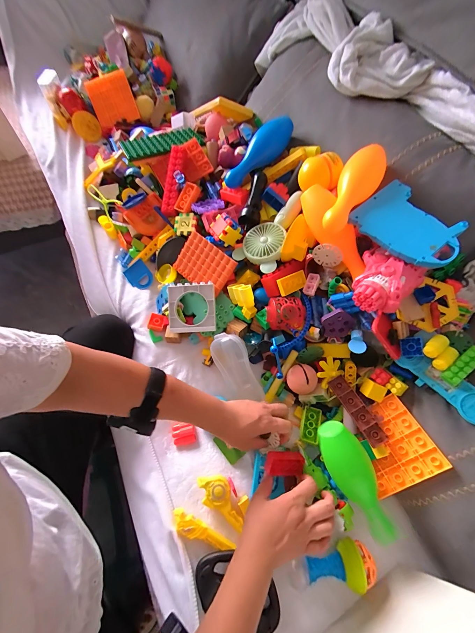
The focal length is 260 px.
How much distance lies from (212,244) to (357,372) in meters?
0.38

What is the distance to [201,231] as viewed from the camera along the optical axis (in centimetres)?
59.3

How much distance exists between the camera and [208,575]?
0.40m

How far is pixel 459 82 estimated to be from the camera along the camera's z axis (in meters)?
0.44

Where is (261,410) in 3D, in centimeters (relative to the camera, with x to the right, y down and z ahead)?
(3.9, 15.7, 44.3)

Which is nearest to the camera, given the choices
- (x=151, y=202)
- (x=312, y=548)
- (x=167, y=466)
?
(x=312, y=548)

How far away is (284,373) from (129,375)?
296mm

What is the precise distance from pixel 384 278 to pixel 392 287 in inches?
0.73

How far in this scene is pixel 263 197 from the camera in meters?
0.55

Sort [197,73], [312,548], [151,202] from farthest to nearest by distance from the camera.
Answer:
[197,73] → [151,202] → [312,548]

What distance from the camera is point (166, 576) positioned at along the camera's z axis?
422mm

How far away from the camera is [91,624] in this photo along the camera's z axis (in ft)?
1.15

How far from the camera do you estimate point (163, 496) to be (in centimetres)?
45.2

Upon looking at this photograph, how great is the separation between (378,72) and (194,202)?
420 mm

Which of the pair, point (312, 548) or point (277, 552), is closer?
point (277, 552)

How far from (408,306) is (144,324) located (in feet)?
1.69

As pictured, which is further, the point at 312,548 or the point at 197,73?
the point at 197,73

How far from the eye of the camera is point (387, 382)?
0.47m

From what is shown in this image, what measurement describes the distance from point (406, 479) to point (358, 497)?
0.278 feet

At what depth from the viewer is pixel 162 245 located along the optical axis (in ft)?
1.95

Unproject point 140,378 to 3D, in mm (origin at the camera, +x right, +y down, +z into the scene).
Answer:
(-128, 82, 348)

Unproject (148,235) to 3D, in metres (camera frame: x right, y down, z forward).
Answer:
(-0.217, -0.196, 0.643)

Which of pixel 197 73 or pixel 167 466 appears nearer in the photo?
pixel 167 466
